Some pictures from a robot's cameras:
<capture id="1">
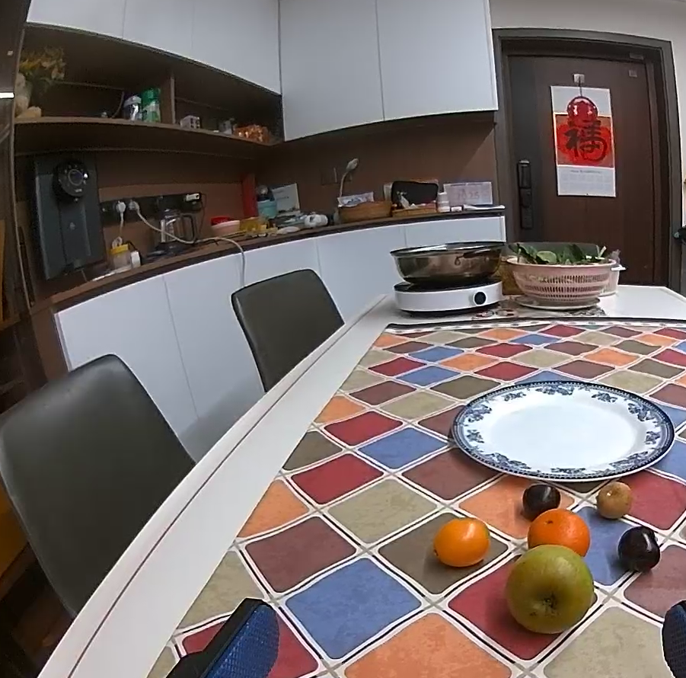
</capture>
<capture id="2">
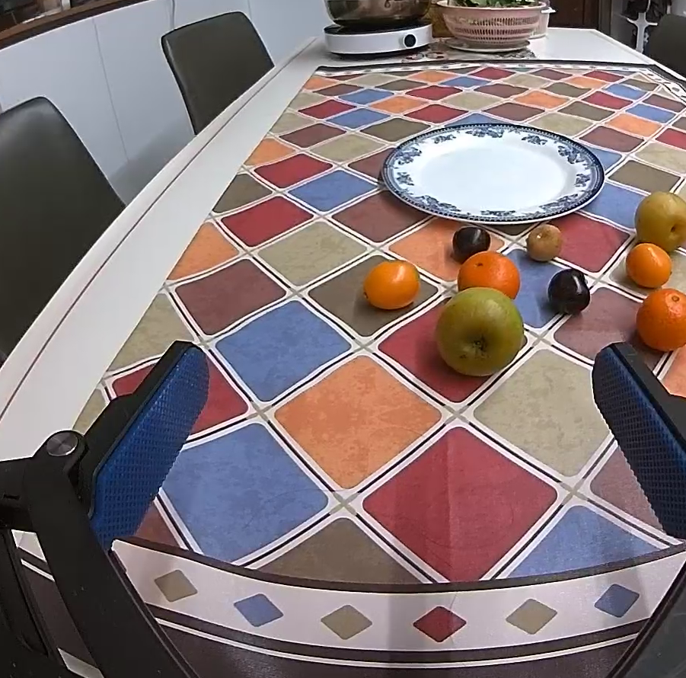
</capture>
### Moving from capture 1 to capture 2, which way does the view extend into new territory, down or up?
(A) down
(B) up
A

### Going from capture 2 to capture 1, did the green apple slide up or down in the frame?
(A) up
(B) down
B

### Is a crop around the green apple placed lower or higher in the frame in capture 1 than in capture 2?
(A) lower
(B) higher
A

